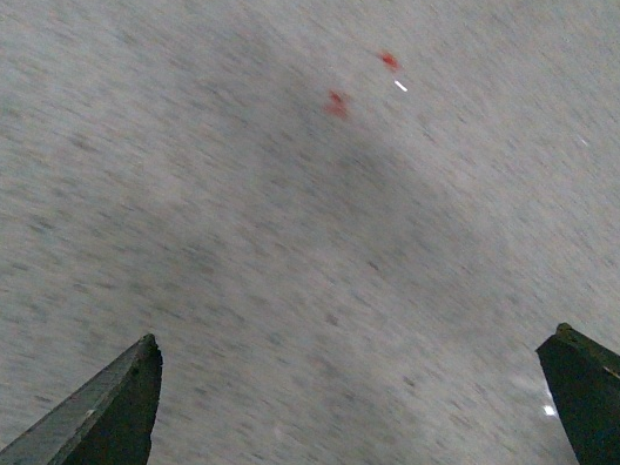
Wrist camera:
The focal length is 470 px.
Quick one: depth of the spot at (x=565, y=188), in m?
It's 0.275 m away.

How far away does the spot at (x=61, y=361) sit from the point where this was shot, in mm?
Looks like 163 mm.

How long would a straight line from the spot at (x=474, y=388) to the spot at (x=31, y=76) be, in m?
0.238 m or so.

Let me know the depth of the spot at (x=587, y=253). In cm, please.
Roughly 26.0 cm from the viewpoint.

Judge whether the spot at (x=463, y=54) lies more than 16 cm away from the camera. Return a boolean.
True

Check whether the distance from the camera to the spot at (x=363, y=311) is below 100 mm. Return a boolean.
False

